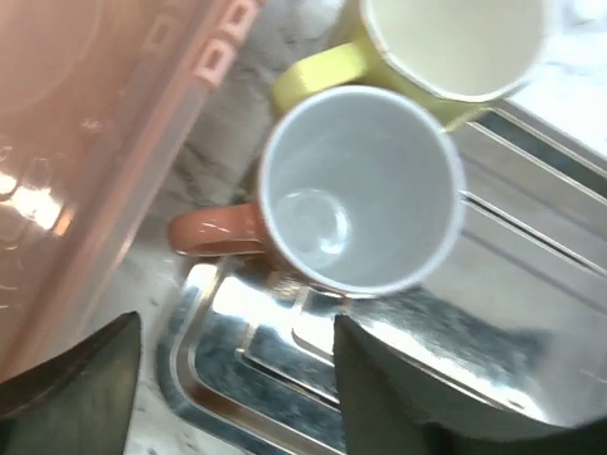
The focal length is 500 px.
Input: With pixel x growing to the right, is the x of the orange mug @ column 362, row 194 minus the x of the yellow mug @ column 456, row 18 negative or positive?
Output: Negative
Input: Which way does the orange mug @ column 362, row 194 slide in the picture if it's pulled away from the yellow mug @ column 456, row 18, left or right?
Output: Left
